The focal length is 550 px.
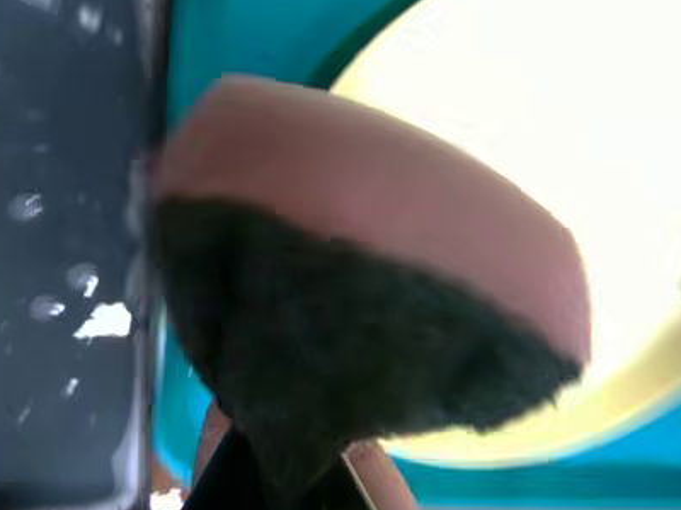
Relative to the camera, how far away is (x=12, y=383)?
186 mm

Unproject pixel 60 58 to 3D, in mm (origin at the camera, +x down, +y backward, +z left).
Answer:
(-55, -146, 78)

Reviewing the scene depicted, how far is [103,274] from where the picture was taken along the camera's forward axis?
0.176 metres

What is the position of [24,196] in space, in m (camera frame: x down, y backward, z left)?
(-0.018, -0.160, 0.097)

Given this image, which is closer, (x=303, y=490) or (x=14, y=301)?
(x=303, y=490)

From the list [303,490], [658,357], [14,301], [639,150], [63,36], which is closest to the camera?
[303,490]

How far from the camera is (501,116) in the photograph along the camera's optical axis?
0.185 meters

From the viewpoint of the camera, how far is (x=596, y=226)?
21.3 centimetres

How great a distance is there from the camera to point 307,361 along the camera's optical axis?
0.081 meters

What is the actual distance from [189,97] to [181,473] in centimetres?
14.5

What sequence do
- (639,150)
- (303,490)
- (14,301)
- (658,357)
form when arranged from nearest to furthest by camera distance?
(303,490)
(14,301)
(639,150)
(658,357)

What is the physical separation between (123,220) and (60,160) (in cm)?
2.6

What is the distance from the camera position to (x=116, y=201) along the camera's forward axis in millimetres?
167

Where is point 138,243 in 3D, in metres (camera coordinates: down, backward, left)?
(-0.004, -0.174, 0.066)

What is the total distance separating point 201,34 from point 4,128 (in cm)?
6.4

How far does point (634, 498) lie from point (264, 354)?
267mm

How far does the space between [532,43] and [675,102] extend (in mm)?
58

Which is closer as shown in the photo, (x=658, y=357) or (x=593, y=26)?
(x=593, y=26)

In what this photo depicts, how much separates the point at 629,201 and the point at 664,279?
0.040 m

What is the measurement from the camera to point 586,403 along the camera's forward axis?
25.1 centimetres

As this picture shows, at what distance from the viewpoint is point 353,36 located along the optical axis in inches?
6.49

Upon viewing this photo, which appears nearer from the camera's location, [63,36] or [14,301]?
[63,36]

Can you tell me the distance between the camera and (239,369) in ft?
0.268
